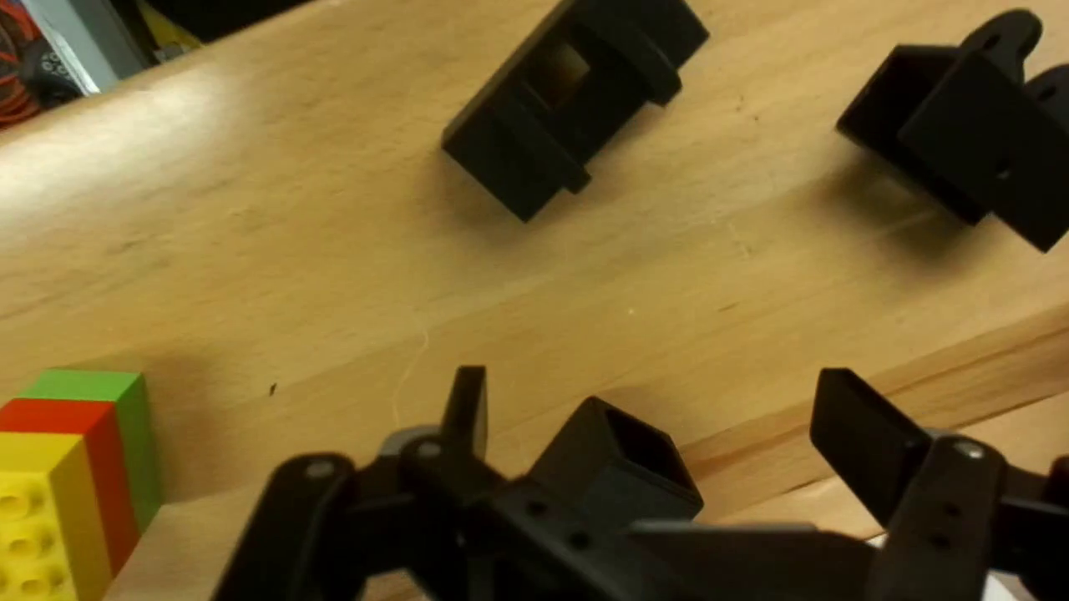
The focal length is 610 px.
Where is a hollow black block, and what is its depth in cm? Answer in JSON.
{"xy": [614, 467], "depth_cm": 21.0}
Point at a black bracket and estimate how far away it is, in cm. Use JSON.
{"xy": [985, 150], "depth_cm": 18.8}
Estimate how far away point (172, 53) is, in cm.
29.0
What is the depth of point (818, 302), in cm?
24.4
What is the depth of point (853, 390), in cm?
14.1
